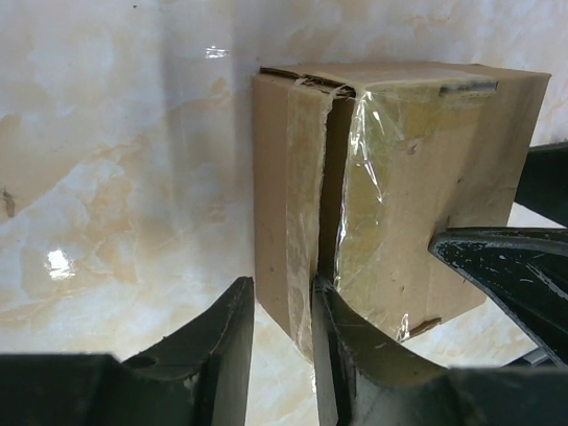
(1) How far is it from the fingertips to the box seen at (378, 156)?
Solution: Around 6 centimetres to the box.
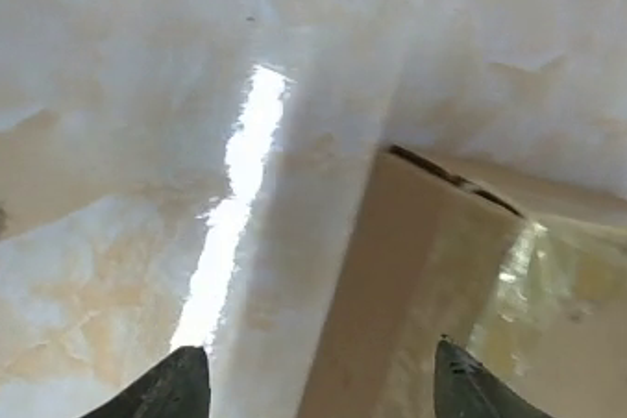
(2) How far is it from the fingertips to the box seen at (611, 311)?
Solution: Around 8 centimetres to the box.
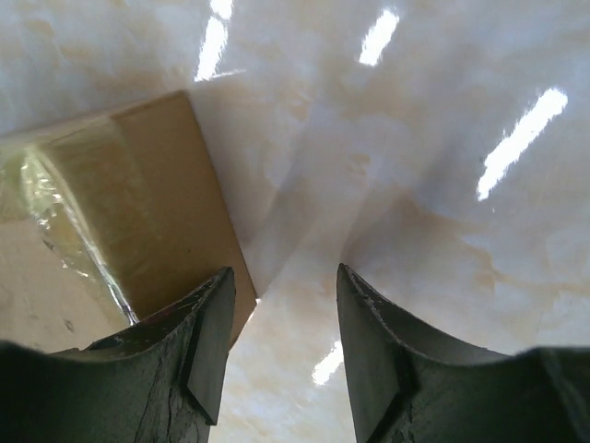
(3) How far is it from the fingertips to the box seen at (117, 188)?
Solution: Around 7 centimetres to the box.
